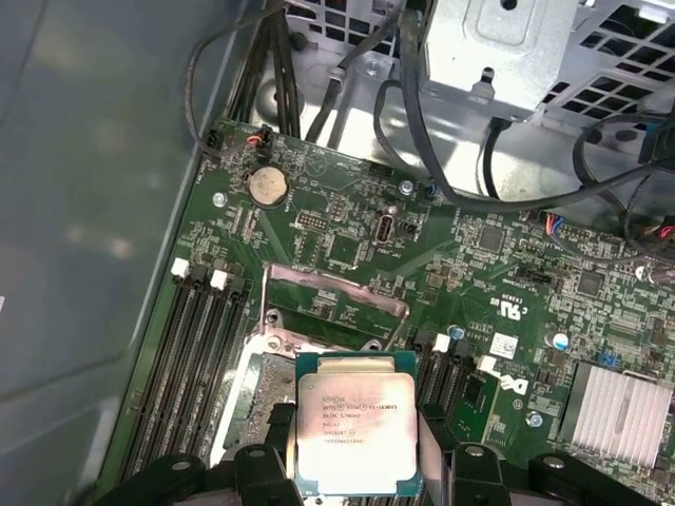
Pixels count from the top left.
If you measured straight from the heat sink at pixel (x=622, y=412) to the metal drive cage at pixel (x=506, y=43) with a ruler, what would you get?
Options: 351 millimeters | 189 millimeters
-> 189 millimeters
If you measured straight from the cpu cover at pixel (x=332, y=306) to pixel (x=35, y=285) with a ruler, what would you get?
Options: 286 millimeters | 132 millimeters
-> 132 millimeters
If you measured straight from pixel (x=573, y=441) to pixel (x=262, y=121) with a ruler, what would you get?
Options: 501 millimeters | 1045 millimeters | 240 millimeters
-> 240 millimeters
If you measured straight from pixel (x=480, y=232) to pixel (x=25, y=229) with a ruler, what would you get?
Options: 81 millimeters | 199 millimeters | 126 millimeters | 51 millimeters
-> 199 millimeters
If you measured straight from pixel (x=613, y=358) to pixel (x=462, y=139) with a ruler, what would you get?
Options: 142 millimeters | 307 millimeters
-> 142 millimeters
What's the depth of the metal drive cage at pixel (x=506, y=43) in this frame?
Options: 49 millimeters | 147 millimeters | 85 millimeters
-> 147 millimeters
If I'm looking through this camera, how far away is the cpu cover at pixel (x=332, y=306)?
Options: 139 millimeters | 359 millimeters | 223 millimeters | 86 millimeters
-> 223 millimeters
100 millimeters: is the heat sink at pixel (x=622, y=412) farther than that from the camera?
Options: Yes | No
-> Yes
